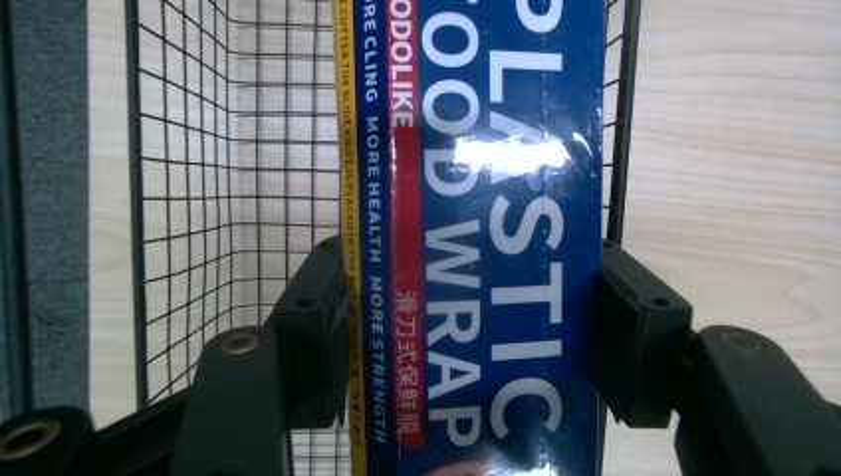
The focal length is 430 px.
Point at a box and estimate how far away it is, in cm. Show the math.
Location: (469, 76)
Edges: (344, 238), (600, 238)
Apparent size = 600 - 344 = 256 px
Physical size: about 4.8 cm
Depth = focal length * physical size / apparent size = 430 * 4.8 / 256 = 8.1 cm
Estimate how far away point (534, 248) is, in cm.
7.9
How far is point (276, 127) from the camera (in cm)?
19.9
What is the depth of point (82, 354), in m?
0.867
